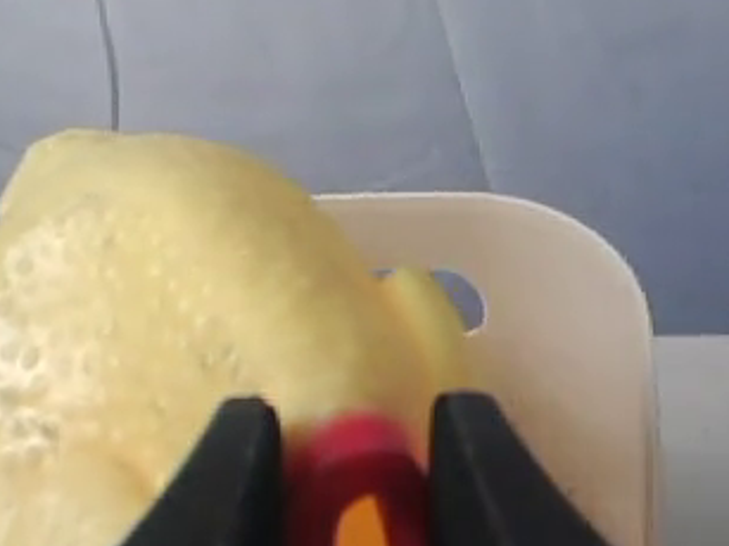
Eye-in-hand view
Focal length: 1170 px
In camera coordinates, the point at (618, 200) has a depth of 55.0 cm.
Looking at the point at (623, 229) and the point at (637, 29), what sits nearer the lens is the point at (637, 29).
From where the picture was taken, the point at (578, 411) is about 32.4 cm away.
